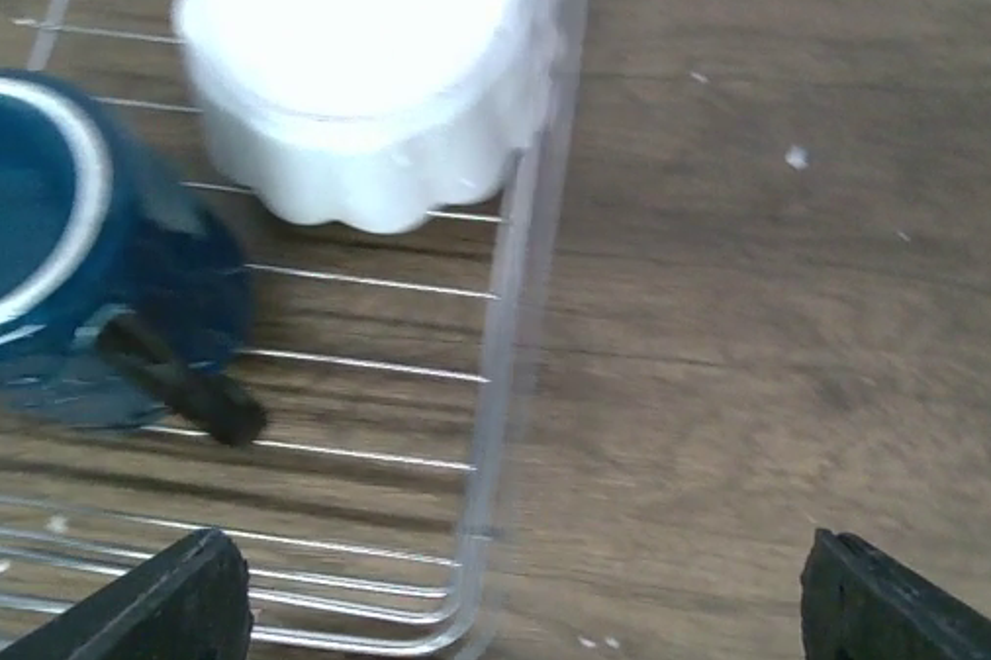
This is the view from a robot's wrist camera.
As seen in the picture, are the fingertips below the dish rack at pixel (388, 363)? Yes.
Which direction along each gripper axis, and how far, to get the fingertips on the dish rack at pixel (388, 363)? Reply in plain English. In gripper coordinates, the offset from the fingertips to the dish rack at pixel (388, 363) is 5.1 cm left, 7.1 cm down and 17.9 cm forward.
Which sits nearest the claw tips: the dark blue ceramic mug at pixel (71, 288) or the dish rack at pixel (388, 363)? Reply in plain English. Checking the dark blue ceramic mug at pixel (71, 288) against the dish rack at pixel (388, 363), the one nearer my gripper is the dark blue ceramic mug.
